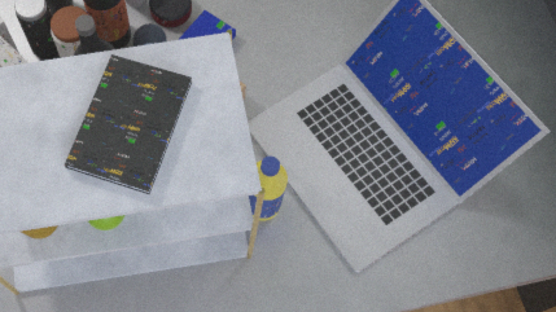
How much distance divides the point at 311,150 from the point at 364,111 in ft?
0.423

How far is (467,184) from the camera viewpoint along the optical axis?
136.7 cm

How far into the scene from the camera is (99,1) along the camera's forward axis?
1291 mm

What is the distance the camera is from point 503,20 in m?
1.550

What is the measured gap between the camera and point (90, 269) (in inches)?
50.52

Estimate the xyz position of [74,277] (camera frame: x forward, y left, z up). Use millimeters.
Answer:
(1276, 355, -214)

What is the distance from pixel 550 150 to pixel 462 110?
0.223 m

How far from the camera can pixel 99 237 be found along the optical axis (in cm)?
112.9

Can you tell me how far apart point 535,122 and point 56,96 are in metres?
0.759

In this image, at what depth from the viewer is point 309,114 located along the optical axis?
1427mm

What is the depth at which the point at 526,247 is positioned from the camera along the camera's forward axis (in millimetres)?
1380

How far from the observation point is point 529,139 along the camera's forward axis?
1279 millimetres

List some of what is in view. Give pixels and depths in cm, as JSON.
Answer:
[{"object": "laptop", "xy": [408, 157], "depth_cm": 141.2}, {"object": "jar", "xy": [35, 23], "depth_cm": 131.6}]

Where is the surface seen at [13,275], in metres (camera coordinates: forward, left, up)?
(1.279, 0.467, -0.213)

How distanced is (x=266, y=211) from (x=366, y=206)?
0.187 metres
